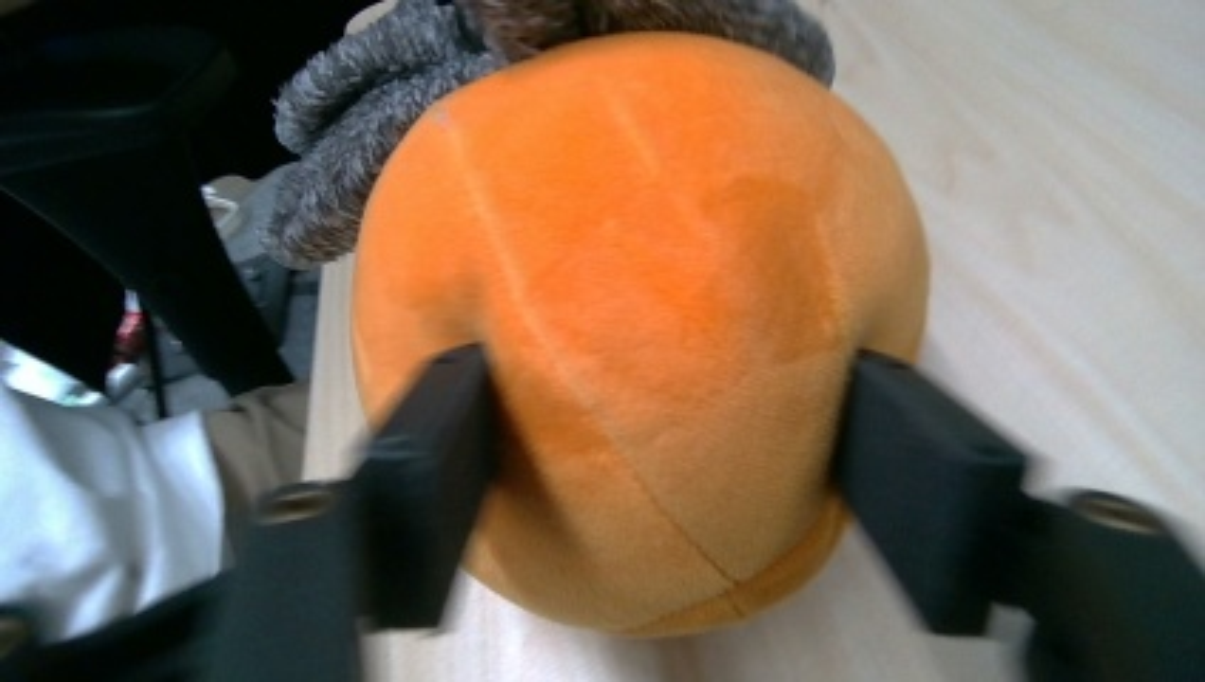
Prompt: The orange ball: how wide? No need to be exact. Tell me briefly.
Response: The orange ball is roughly 3 inches across.

